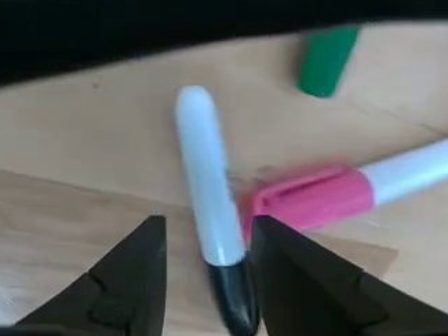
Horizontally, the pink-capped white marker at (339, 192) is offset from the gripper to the right.
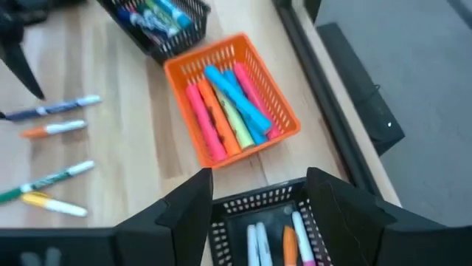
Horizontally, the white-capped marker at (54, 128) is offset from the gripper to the left.
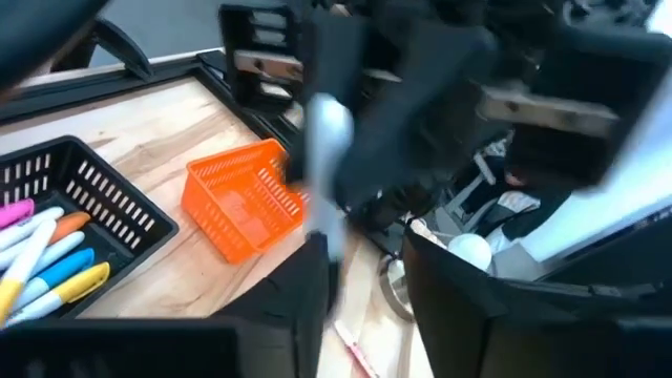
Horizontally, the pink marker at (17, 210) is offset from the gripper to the left.
